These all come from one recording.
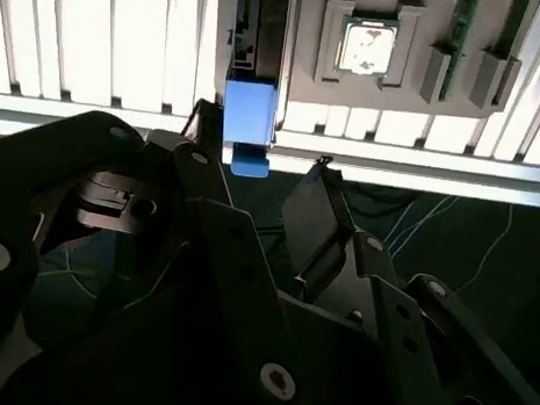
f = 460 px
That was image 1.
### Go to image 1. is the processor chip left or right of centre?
right

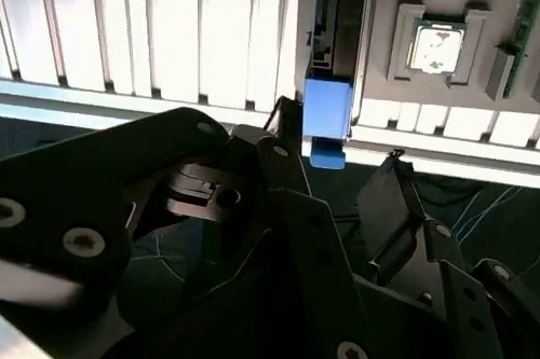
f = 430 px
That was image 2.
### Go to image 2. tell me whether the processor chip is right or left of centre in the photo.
right

